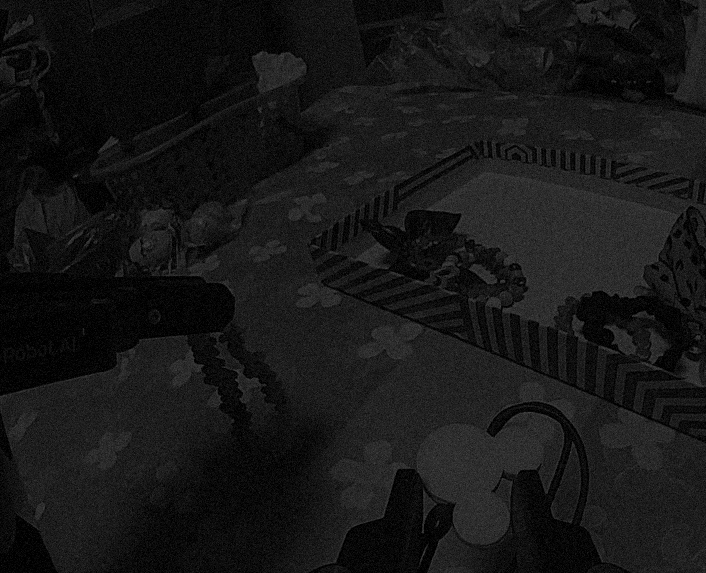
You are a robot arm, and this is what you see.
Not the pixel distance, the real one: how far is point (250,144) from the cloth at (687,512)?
My estimate is 63.2 centimeters.
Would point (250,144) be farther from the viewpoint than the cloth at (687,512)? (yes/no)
yes
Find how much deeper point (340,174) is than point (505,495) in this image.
About 45.7 centimeters further away.
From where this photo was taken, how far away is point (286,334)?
Looks like 34.4 centimeters.
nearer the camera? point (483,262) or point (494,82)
Point (483,262) is closer to the camera.
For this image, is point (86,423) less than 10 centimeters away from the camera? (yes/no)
no
